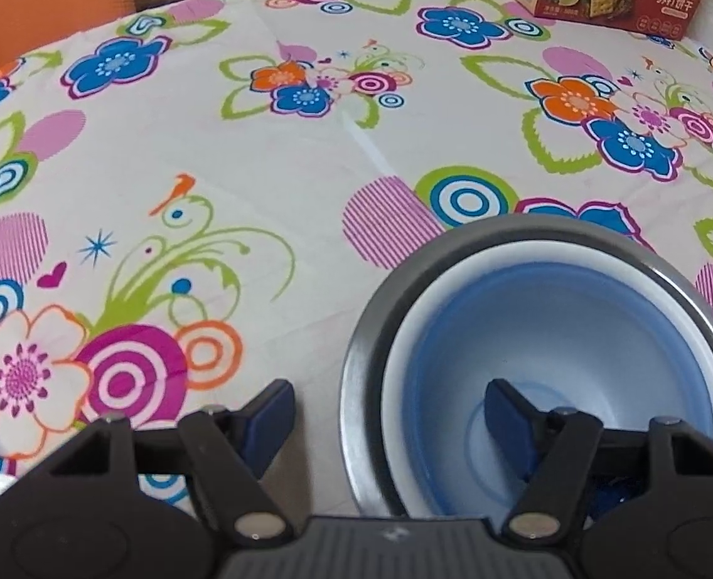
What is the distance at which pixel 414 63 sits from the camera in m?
0.300

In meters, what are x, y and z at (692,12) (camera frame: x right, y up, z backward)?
(0.383, 0.325, -0.365)

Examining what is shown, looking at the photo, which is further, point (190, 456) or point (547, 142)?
point (547, 142)

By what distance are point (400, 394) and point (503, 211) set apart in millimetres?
137

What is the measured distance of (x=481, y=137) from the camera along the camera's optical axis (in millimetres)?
256

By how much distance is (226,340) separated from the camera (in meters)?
0.179

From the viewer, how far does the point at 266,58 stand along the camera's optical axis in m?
0.296

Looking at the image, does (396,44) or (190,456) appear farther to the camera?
(396,44)

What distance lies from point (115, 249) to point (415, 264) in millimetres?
146

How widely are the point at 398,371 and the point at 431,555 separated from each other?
0.236ft

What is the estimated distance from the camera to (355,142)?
0.247 metres

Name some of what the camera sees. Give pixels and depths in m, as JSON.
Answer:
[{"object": "steel bowl", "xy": [693, 292], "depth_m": 0.135}, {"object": "blue-and-white bowl", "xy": [562, 324], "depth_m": 0.147}]

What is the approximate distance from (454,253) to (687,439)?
91mm

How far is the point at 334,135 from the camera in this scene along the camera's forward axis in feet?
0.819

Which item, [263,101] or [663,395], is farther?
[263,101]

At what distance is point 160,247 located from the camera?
0.664 feet

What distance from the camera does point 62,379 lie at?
0.538ft

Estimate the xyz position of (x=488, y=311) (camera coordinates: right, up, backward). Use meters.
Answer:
(0.042, -0.007, -0.145)
